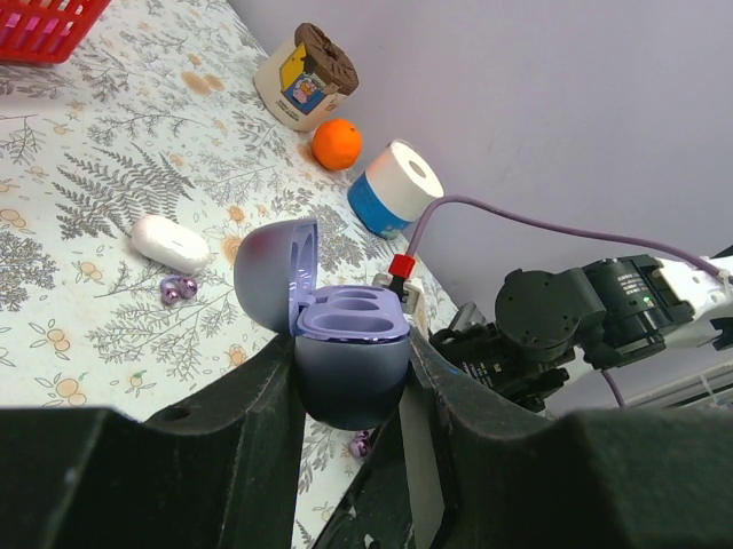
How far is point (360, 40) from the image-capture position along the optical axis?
756mm

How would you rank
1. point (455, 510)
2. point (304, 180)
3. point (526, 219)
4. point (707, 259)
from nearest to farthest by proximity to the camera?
1. point (455, 510)
2. point (707, 259)
3. point (304, 180)
4. point (526, 219)

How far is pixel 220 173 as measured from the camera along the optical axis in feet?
1.664

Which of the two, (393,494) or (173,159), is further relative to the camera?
(173,159)

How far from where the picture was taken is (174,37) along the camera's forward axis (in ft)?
1.956

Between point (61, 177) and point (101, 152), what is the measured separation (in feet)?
0.177

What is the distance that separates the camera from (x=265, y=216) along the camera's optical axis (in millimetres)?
523

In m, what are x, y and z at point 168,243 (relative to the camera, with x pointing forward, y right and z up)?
(0.370, -0.156, 0.029)

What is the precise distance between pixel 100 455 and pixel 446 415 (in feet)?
0.202

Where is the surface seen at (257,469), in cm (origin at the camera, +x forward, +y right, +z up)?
(7.6, -1.7, -3.2)

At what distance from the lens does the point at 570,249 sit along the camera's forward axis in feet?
2.372

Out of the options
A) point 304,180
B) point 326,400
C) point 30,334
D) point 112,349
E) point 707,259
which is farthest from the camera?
point 304,180

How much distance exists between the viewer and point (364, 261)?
636mm

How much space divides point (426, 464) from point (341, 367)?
0.026m

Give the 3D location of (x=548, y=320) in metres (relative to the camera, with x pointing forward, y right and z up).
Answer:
(0.307, 0.131, -0.029)

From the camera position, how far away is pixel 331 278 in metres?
0.553

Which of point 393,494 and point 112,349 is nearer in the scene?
point 112,349

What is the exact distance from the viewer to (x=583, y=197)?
27.26 inches

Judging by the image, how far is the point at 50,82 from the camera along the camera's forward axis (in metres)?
0.402

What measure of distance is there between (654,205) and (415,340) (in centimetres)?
69.1

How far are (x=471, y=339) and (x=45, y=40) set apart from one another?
44.2 cm

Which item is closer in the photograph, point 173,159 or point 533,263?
point 173,159

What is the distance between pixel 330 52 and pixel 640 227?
537mm
